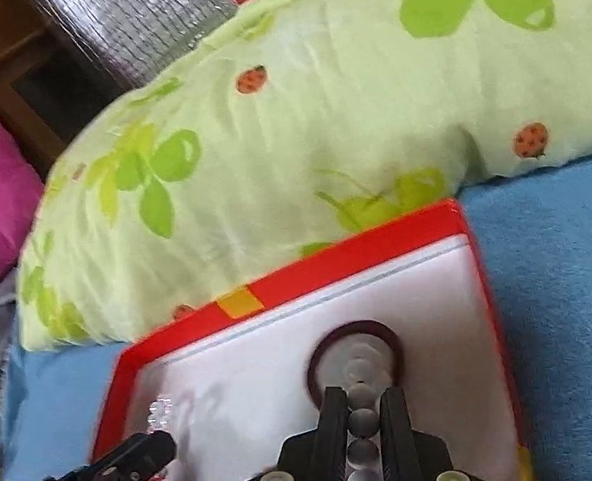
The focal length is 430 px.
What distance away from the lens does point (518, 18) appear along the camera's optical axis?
5.96 inches

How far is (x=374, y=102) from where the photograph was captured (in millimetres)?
187

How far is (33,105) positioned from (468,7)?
918 mm

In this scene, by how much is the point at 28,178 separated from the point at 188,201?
1.994 ft

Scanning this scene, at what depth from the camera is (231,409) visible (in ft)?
0.726

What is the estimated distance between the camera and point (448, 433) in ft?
0.457

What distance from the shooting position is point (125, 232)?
0.932ft

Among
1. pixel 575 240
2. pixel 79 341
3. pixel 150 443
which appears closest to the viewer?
pixel 575 240

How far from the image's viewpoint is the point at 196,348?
10.82 inches

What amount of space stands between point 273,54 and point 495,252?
0.509 feet

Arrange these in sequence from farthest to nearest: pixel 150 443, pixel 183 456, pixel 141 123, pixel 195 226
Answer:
1. pixel 141 123
2. pixel 195 226
3. pixel 183 456
4. pixel 150 443

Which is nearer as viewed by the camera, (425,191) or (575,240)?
(575,240)

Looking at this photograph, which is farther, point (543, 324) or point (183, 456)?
point (183, 456)

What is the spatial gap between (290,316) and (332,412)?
13.6cm

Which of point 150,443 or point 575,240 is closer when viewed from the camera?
point 575,240

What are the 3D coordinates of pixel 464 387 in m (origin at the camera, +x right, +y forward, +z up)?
(0.064, 0.147, -0.056)

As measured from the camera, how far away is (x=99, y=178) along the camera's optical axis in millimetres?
309

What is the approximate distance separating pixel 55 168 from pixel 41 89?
48.3cm

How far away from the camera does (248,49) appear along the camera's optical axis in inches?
9.56

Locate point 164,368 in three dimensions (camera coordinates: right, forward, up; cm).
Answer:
(-9.9, 29.3, -9.0)

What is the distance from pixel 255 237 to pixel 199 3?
71.8cm

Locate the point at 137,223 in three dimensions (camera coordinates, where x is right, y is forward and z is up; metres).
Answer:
(-0.109, 0.278, 0.014)

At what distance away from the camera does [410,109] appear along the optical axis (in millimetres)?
180
